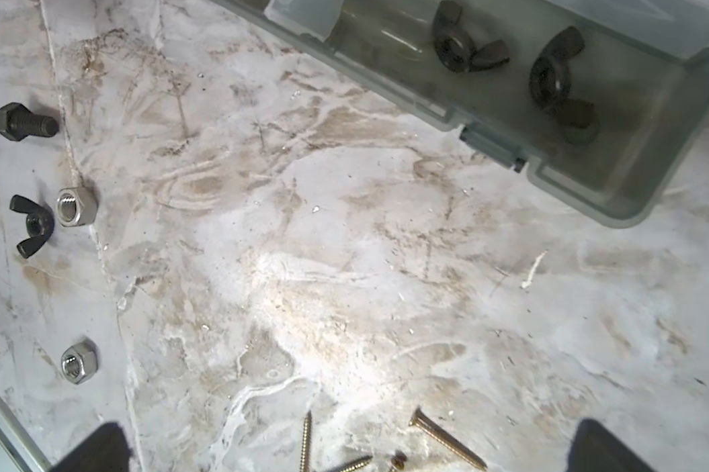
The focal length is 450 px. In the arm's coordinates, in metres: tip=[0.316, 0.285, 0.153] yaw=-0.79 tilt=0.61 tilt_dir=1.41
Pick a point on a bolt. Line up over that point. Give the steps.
Bolt: at (21, 122)
Where the gripper would land: (452, 302)
Gap right in the picture ≈ -0.280 m
Gap up in the picture ≈ 0.093 m
Picture right, in the arm's axes = (cos(yaw), sin(yaw)) = (cos(-0.79), sin(-0.79)) = (0.704, -0.710)
Picture up, in the arm's axes = (-sin(yaw), cos(yaw)) = (0.710, 0.704)
Move = gap right × picture right + gap up × picture up = -0.280 × (0.704, -0.710) + 0.093 × (0.710, 0.704) = (-0.131, 0.264) m
Target = tip + move = (0.316, 0.285) + (-0.131, 0.264) = (0.185, 0.549) m
Length of the move = √((-0.131)² + 0.264²) = 0.295 m
Lined up to begin with (within 0.02 m)? 0.295 ≥ 0.02, so no
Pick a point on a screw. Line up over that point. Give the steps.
Screw: at (397, 461)
Where the gripper would land: (452, 302)
Gap right in the picture ≈ -0.027 m
Gap up in the picture ≈ -0.077 m
Picture right, in the arm's axes = (cos(yaw), sin(yaw)) = (cos(-0.79), sin(-0.79)) = (0.704, -0.710)
Picture up, in the arm's axes = (-sin(yaw), cos(yaw)) = (0.710, 0.704)
Move = gap right × picture right + gap up × picture up = -0.027 × (0.704, -0.710) + (-0.077) × (0.710, 0.704) = (-0.074, -0.035) m
Target = tip + move = (0.316, 0.285) + (-0.074, -0.035) = (0.242, 0.250) m
Length of the move = √((-0.074)² + (-0.035)²) = 0.082 m
Lined up to begin with (within 0.02 m)? 0.082 ≥ 0.02, so no
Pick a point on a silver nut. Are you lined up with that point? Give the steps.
Silver nut: at (74, 206)
Where the gripper would land: (452, 302)
Gap right in the picture ≈ -0.245 m
Gap up in the picture ≈ 0.041 m
Picture right, in the arm's axes = (cos(yaw), sin(yaw)) = (cos(-0.79), sin(-0.79)) = (0.704, -0.710)
Picture up, in the arm's axes = (-sin(yaw), cos(yaw)) = (0.710, 0.704)
Move = gap right × picture right + gap up × picture up = -0.245 × (0.704, -0.710) + 0.041 × (0.710, 0.704) = (-0.143, 0.203) m
Target = tip + move = (0.316, 0.285) + (-0.143, 0.203) = (0.173, 0.488) m
Length of the move = √((-0.143)² + 0.203²) = 0.248 m
Lined up (within 0.02 m)? 0.248 ≥ 0.02, so no
